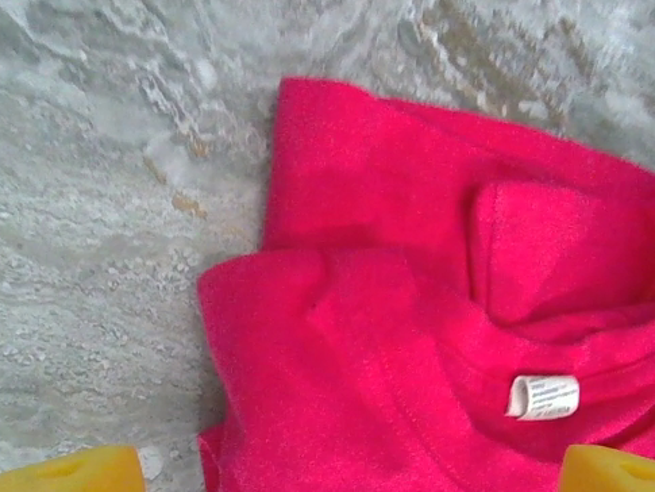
- distance from the surface at (27, 452) to the white tag at pixel (542, 396) (m): 0.17
- sensor-to-white tag at pixel (542, 396) distance (m): 0.19
- the surface at (559, 130) z-depth (m): 0.24
- the surface at (27, 452) camera depth (m): 0.15
- camera proximity the surface at (424, 421) vs the surface at (554, 231): surface at (424, 421)
- the surface at (566, 414) depth (from camera) (m): 0.20
